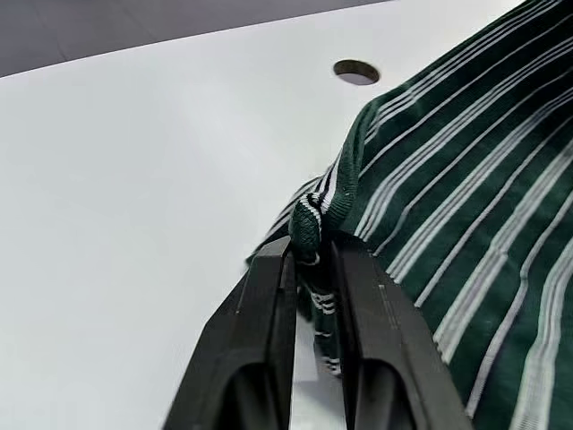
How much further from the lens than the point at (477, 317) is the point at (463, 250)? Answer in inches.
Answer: 0.8
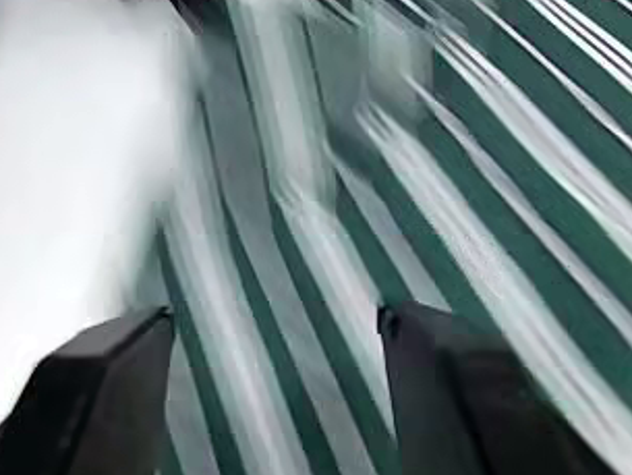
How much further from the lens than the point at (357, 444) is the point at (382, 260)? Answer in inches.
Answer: 1.1
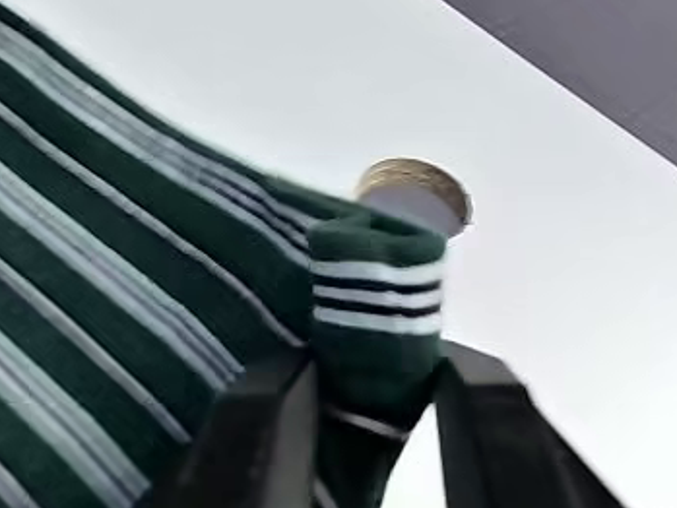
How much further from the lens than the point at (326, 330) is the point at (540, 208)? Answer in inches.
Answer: 6.2
